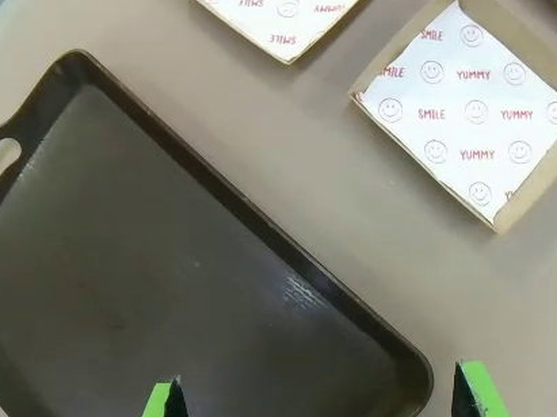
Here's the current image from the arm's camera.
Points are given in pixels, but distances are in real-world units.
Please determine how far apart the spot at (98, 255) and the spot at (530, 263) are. 33.3 centimetres
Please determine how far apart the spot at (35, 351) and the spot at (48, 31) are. 28.8 centimetres
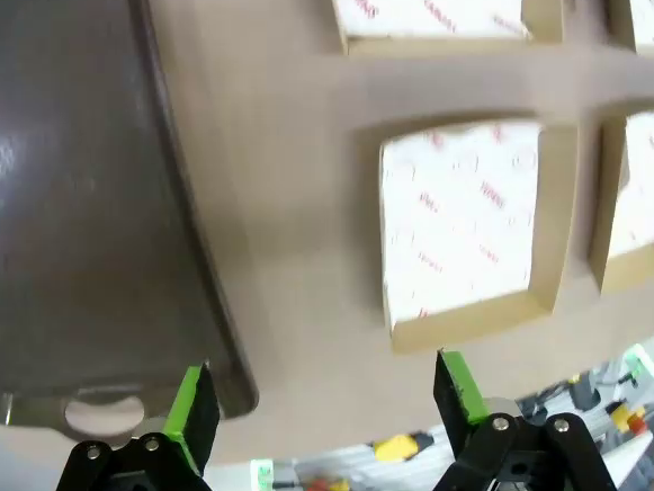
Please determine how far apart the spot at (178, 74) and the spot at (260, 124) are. 5.4 centimetres
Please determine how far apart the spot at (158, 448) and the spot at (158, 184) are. 16.1 centimetres
